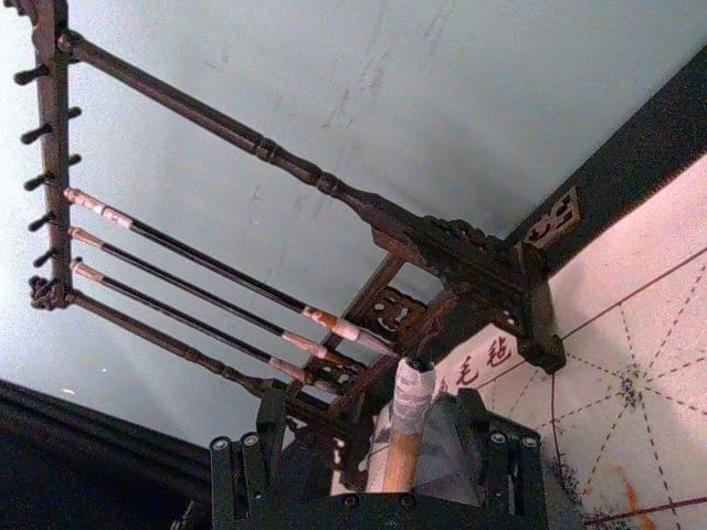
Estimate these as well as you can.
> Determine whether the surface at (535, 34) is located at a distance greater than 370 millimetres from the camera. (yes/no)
No
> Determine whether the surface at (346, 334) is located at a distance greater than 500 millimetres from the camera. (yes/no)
No
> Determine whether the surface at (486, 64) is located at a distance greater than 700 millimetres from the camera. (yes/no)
No
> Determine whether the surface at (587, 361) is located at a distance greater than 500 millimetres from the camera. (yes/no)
No
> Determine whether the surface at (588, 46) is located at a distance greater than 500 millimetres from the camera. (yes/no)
No
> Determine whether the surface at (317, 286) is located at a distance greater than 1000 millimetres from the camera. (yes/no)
No
